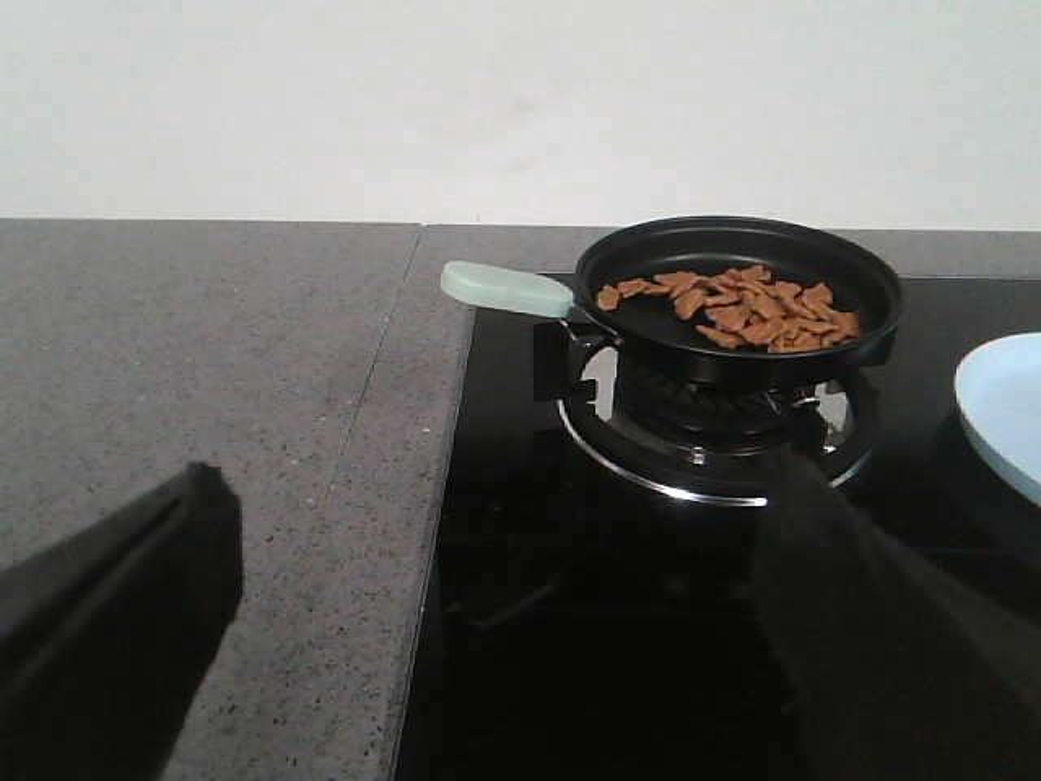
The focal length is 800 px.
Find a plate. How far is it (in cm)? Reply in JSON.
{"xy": [999, 375], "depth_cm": 46.6}
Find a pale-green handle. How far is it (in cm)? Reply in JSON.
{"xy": [472, 283], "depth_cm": 35.0}
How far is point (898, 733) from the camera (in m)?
0.08
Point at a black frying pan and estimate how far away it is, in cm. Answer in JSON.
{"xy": [706, 244], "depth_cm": 48.4}
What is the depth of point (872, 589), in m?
0.08
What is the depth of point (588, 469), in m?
0.42
